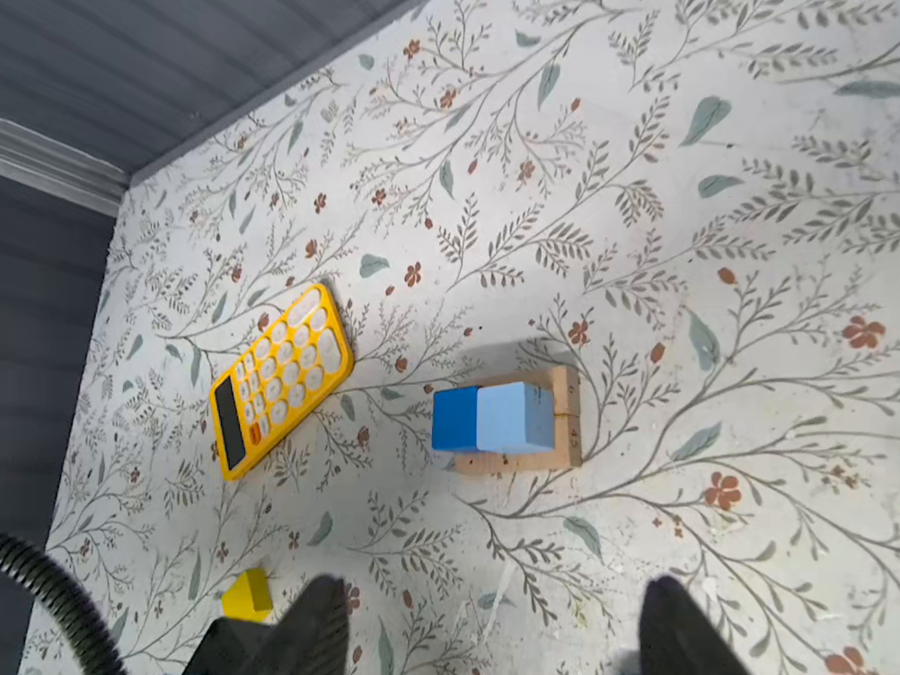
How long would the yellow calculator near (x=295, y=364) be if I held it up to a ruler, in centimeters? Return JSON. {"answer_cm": 13.9}
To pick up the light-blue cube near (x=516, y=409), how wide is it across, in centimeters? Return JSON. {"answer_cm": 3.9}
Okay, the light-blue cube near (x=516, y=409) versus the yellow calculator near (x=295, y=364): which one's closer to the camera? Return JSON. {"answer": "light-blue cube"}
